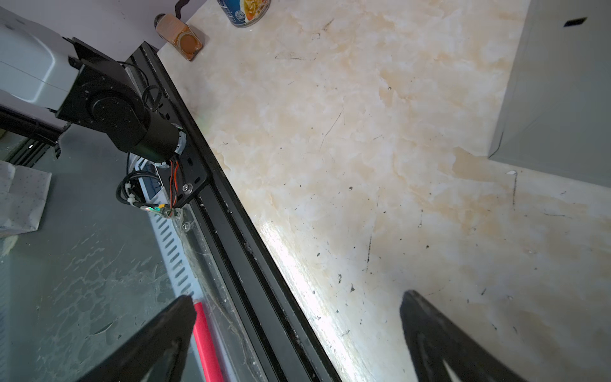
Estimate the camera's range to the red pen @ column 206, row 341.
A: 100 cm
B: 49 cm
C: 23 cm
C: 23 cm
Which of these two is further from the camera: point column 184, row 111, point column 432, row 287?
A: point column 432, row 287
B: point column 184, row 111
B: point column 184, row 111
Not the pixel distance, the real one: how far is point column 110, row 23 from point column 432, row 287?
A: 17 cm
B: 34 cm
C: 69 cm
C: 69 cm
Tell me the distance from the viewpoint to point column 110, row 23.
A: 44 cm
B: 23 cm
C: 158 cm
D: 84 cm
A: 44 cm
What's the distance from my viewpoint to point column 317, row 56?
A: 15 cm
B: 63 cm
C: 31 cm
C: 31 cm
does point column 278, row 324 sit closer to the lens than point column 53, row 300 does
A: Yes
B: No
A: Yes
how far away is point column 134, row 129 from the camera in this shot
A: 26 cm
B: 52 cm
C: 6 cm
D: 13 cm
A: 26 cm
